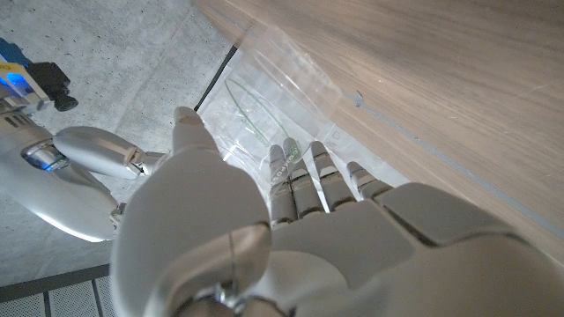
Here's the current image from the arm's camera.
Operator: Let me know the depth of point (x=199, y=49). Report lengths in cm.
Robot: 91.4 centimeters
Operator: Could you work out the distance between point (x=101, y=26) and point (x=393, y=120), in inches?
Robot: 37.0 inches
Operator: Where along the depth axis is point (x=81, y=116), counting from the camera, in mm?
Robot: 776 millimeters
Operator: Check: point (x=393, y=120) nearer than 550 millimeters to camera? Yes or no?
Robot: Yes
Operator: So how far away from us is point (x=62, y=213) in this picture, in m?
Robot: 0.165 meters
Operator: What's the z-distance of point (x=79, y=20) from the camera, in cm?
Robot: 63.3 centimeters
